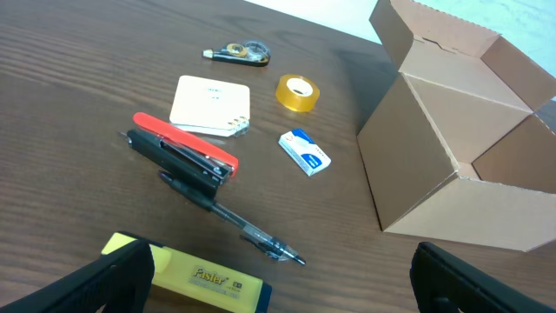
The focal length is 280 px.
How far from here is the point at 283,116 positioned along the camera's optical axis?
0.348 meters

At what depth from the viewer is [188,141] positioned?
254 mm

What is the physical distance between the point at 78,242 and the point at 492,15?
771 mm

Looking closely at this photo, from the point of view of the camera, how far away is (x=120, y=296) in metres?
0.080

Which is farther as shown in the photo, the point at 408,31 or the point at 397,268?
the point at 408,31

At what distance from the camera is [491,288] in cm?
6.4

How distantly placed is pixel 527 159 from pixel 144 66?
0.466 m

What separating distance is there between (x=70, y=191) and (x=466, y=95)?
0.397 metres

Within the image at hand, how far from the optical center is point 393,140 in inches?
11.21

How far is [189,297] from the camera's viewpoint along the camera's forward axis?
191 mm

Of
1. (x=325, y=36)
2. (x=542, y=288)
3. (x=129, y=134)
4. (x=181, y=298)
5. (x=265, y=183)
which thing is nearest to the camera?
(x=181, y=298)

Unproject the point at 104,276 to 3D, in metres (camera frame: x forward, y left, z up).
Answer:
(0.072, 0.045, -0.031)

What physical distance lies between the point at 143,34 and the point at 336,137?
28.7cm

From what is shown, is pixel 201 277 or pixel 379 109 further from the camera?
pixel 379 109

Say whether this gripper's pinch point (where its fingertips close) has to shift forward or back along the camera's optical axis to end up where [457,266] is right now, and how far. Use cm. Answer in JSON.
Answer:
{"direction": "back", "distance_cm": 2.0}

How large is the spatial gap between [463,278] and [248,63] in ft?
1.218

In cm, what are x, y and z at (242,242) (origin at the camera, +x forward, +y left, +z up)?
(23.0, 3.1, -6.9)

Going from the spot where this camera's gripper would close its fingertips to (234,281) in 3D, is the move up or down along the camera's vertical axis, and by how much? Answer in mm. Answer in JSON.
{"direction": "down", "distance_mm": 53}

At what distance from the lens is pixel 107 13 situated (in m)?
0.375

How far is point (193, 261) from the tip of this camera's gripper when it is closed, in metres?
0.123

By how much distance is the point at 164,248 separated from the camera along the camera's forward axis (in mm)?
194

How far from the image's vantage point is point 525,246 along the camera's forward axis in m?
0.309

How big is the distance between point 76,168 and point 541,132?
1.570 feet

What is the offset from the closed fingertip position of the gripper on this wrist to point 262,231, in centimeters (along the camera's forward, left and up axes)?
(13.8, 1.3, -2.8)

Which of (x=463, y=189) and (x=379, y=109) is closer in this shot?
(x=463, y=189)

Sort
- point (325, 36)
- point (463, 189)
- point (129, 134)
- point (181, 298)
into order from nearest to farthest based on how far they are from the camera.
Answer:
point (181, 298) < point (463, 189) < point (129, 134) < point (325, 36)

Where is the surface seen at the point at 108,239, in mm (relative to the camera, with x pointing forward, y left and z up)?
(200, 123, -59)
